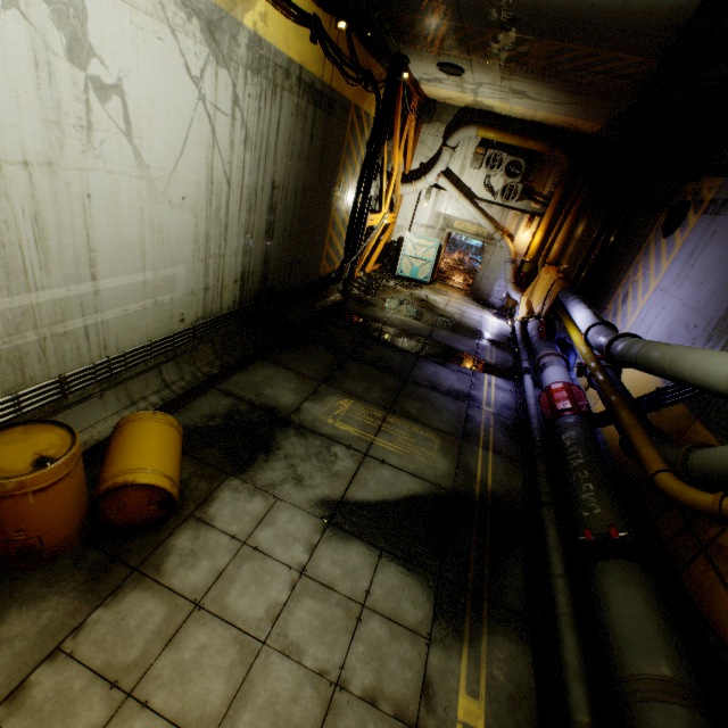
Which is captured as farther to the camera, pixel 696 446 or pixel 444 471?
pixel 444 471

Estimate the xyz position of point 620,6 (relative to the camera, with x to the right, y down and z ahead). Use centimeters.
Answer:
(401, -559, 568)

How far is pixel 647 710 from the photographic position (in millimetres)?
3129

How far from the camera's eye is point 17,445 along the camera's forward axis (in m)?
3.25

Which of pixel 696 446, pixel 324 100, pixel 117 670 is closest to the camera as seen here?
pixel 117 670

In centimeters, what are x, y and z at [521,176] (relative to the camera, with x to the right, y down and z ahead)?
(632, -751, 1461)

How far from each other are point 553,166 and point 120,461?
56.9ft

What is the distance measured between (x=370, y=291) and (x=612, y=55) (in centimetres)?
899

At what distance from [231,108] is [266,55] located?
3.84 ft

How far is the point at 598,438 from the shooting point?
26.4ft

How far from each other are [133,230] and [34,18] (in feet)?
6.61

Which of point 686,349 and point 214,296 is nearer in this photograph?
point 686,349

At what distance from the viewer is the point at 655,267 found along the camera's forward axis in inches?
341

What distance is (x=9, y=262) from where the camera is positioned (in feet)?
11.8

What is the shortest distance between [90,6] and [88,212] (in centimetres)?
187

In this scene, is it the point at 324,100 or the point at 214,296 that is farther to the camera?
the point at 324,100

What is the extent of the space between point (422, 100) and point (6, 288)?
15.7m

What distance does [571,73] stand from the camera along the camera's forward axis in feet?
28.4

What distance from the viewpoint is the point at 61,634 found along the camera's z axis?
311 centimetres

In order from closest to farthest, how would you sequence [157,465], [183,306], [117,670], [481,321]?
1. [117,670]
2. [157,465]
3. [183,306]
4. [481,321]

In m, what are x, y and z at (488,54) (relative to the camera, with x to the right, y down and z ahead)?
(3.04, -7.56, 8.88)

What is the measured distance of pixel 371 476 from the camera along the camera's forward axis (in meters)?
5.61

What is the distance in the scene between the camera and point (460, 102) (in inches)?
563
